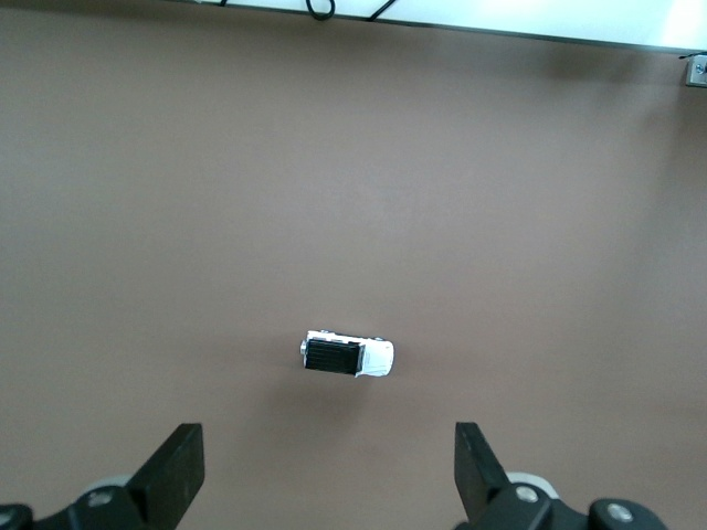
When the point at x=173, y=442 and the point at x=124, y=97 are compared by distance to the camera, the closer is the point at x=173, y=442.
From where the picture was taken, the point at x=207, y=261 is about 0.63 m away.
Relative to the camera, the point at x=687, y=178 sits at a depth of 0.63 m.
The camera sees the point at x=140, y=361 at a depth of 0.63 m.
